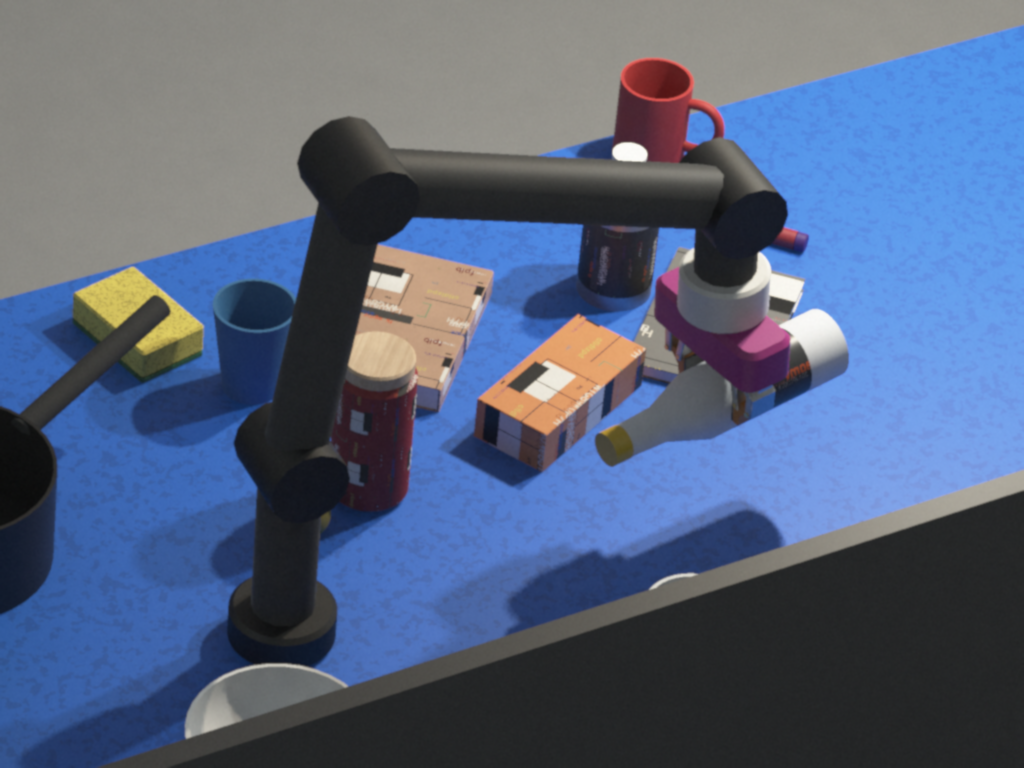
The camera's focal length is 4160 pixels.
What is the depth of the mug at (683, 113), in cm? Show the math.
Actual span ≈ 9.8 cm
Opposite edges: (617, 105), (722, 118)
Span in the image = √((722 - 617)² + (118 - 105)²) = 106 px
Depth = focal length × actual span / span in the image = 4160 × 9.8 / 106 = 384.6 cm
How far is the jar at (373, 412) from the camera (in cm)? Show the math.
Actual span ≈ 15.6 cm
Opposite edges: (365, 511), (380, 332)
Span in the image = √((380 - 365)² + (511 - 332)²) = 180 px
Depth = focal length × actual span / span in the image = 4160 × 15.6 / 180 = 360.5 cm
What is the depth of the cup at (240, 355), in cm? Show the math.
Actual span ≈ 10.5 cm
Opposite edges: (231, 398), (259, 279)
Span in the image = √((259 - 231)² + (398 - 279)²) = 122 px
Depth = focal length × actual span / span in the image = 4160 × 10.5 / 122 = 358.0 cm
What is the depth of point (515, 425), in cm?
352.3
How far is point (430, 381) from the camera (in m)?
3.574
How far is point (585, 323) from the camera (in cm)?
362.4
